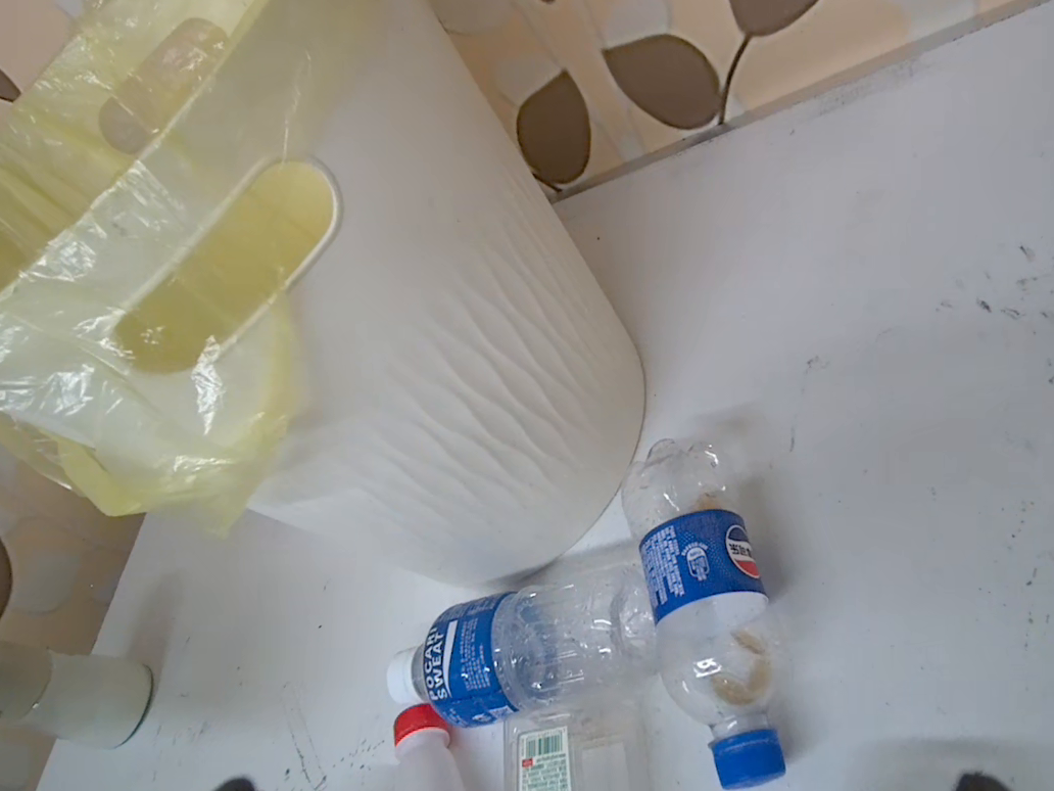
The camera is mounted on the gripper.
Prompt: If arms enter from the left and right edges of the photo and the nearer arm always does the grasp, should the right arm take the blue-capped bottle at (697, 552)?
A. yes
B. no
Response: A

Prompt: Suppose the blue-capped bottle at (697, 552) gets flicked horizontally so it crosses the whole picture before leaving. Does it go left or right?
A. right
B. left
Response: B

